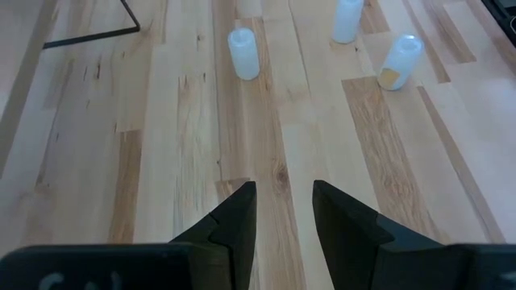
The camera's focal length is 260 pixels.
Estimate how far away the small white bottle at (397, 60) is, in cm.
28.8
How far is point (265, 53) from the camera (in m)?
0.376
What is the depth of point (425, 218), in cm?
26.3
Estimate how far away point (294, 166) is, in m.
0.299
